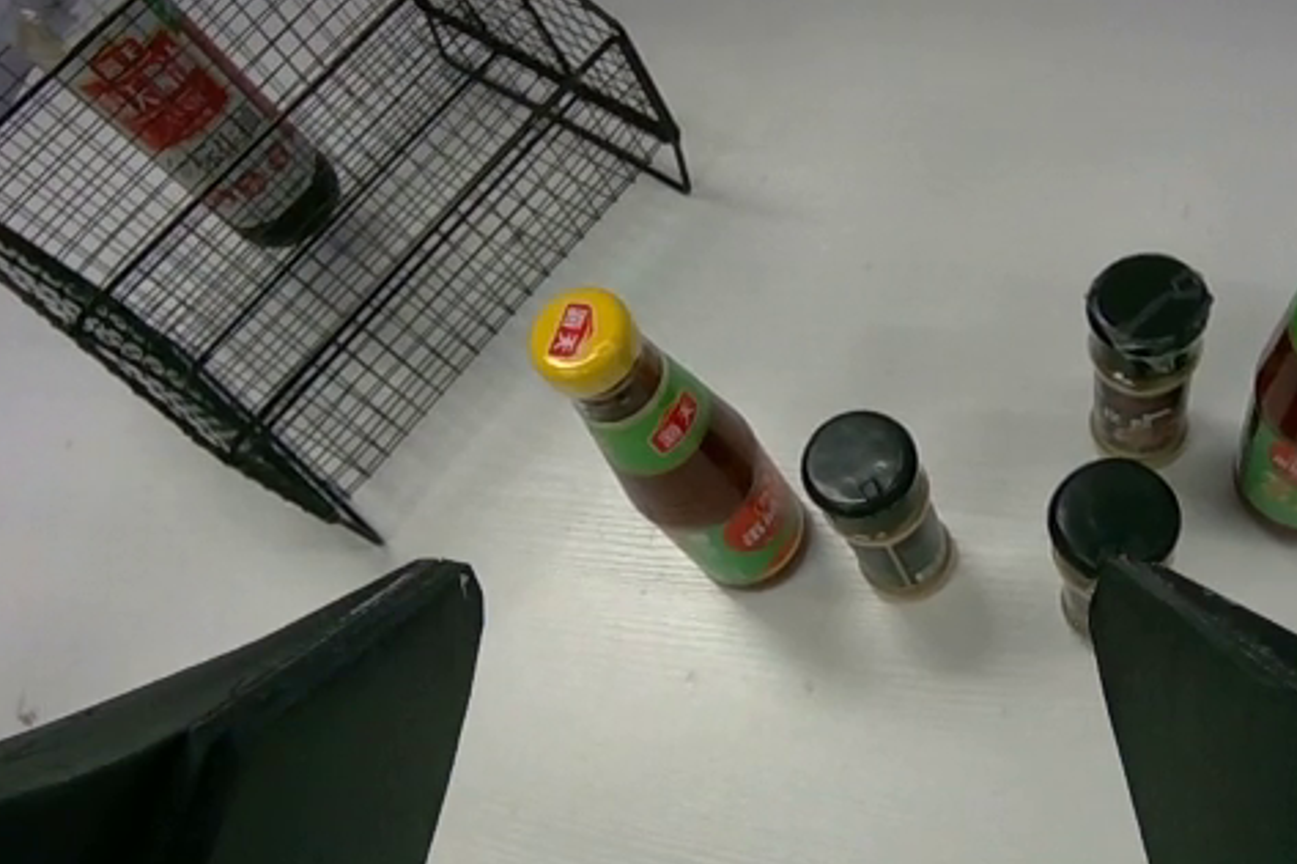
The distance from the camera to the short dark black-capped jar at pixel [865, 478] comes out to 0.369 m.
Width-wise, the yellow-capped bottle at pixel [695, 470] comes in at 0.045 m.
The distance of the yellow-capped bottle at pixel [695, 470] from the short dark black-capped jar at pixel [865, 478] is about 0.059 m.
